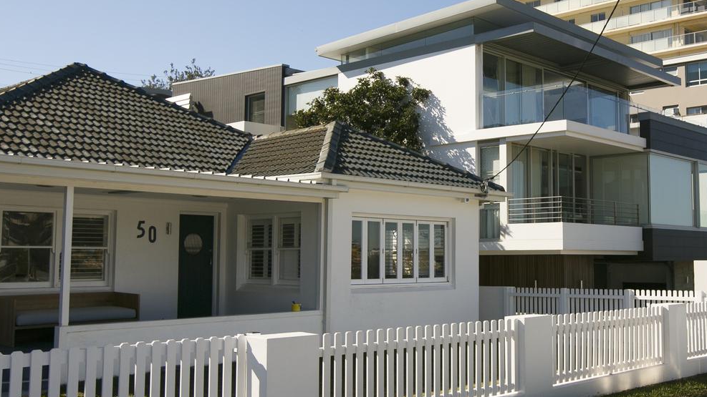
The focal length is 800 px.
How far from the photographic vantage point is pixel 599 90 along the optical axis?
26.1m

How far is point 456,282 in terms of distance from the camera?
50.8ft

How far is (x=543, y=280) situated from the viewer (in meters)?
22.2

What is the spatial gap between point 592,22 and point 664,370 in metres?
54.3

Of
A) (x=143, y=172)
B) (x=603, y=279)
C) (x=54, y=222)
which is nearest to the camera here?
(x=143, y=172)

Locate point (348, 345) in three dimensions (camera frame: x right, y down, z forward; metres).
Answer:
(-0.05, 1.41, 7.74)

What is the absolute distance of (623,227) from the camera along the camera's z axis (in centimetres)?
2239

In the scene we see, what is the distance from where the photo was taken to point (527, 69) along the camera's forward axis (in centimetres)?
2324

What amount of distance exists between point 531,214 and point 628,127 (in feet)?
13.9

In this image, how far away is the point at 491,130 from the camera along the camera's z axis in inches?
829

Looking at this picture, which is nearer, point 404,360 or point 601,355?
point 404,360

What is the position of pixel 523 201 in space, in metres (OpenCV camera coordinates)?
(4.54, 0.07, 21.56)

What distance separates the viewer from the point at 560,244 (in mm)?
19960

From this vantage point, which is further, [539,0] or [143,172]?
[539,0]

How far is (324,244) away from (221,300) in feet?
11.8

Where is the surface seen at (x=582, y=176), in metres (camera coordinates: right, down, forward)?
(6.89, -0.67, 24.32)

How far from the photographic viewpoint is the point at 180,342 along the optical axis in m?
6.76

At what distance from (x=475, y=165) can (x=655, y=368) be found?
1018 cm

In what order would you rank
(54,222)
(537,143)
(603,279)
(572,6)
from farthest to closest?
(572,6) > (603,279) > (537,143) > (54,222)

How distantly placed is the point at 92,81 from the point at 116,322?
22.9 ft

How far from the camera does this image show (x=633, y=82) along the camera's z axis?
27.0m

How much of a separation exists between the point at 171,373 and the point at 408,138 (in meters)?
16.8

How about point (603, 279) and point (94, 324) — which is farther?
point (603, 279)
